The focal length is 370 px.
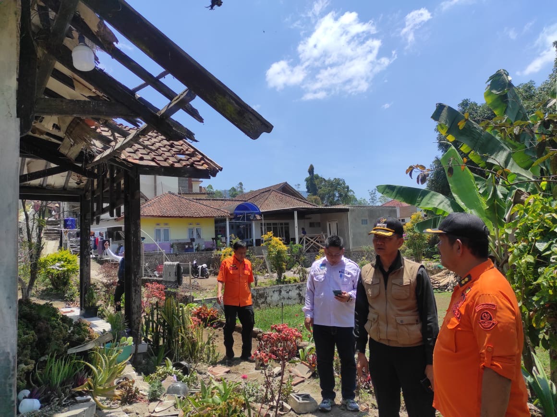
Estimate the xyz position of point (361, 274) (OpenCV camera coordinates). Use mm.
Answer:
(741, 583, 3283)

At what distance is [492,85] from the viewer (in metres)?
6.39

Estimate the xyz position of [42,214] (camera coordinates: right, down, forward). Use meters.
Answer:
(-5.91, 0.15, 9.26)

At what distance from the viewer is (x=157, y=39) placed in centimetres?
239

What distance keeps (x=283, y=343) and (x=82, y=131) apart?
9.64ft

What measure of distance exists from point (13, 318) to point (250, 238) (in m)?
26.7

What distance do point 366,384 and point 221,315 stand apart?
470 cm

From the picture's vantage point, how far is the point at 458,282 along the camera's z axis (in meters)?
2.11

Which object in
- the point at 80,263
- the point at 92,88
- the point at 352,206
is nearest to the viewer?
the point at 92,88

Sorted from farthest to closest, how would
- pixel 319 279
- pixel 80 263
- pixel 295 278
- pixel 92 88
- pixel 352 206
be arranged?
1. pixel 352 206
2. pixel 295 278
3. pixel 80 263
4. pixel 319 279
5. pixel 92 88

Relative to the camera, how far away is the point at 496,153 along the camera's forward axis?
633 centimetres

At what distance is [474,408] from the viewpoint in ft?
5.72

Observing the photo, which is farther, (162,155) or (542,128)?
(162,155)

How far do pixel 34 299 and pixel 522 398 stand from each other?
1148cm

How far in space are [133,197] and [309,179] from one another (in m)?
62.3

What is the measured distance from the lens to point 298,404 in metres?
3.87

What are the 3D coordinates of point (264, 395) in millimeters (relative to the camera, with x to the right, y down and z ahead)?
(-145, 1972, 3902)

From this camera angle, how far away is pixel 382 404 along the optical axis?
2943 millimetres

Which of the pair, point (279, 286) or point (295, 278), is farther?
point (295, 278)

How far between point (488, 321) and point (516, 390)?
1.18 feet

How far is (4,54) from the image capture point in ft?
7.38

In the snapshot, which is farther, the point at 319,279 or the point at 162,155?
the point at 162,155

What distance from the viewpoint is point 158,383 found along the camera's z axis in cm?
414
